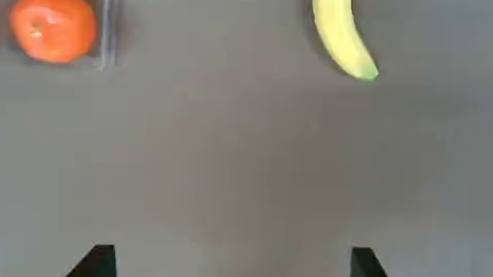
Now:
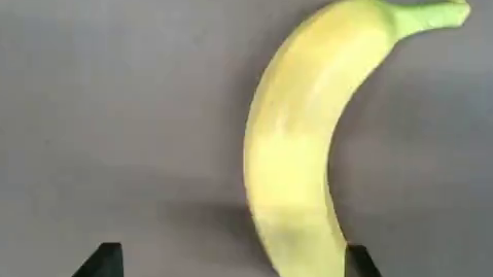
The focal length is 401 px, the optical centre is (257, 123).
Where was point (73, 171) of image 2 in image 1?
[230, 19]
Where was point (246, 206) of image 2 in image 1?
[313, 27]
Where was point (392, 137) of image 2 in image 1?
out of view
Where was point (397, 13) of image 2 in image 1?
out of view
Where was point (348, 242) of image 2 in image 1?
[362, 40]
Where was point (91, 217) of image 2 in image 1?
[240, 41]
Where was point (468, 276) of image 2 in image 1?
[418, 50]
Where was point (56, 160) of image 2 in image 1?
[222, 14]
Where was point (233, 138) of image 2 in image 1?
out of view
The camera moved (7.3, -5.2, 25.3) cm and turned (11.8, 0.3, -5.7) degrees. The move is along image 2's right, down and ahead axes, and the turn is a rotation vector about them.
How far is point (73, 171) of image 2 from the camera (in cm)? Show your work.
Match in image 1: (230, 19)
Lens distortion: small
Without the rotation = (230, 19) rotated by (-11.8, -0.3, 5.7) degrees = (235, 101)
Shift in x = 235 - 73 = 162 px
Pixels from centre = 235 - 257 = -22 px
Depth = (focal length * move right - pixels from centre * move ahead) / shift = (401 * 7.3 - (-22) * 25.3) / 162 = (2927.3 - (-556.6)) / 162 = 3483.9 / 162 = 21.5 cm
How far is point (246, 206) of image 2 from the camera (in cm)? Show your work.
Match in image 1: (313, 27)
Lens distortion: small
Without the rotation = (313, 27) rotated by (-11.8, -0.3, 5.7) degrees = (314, 117)
Shift in y = 117 - 206 = -89 px
Pixels from centre = 117 - 123 = -6 px
Depth = (focal length * move down - pixels from centre * move ahead) / shift = (401 * (-5.2) - (-6) * 25.3) / (-89) = (-2085.2 - (-151.8)) / (-89) = -1933.4 / (-89) = 21.7 cm
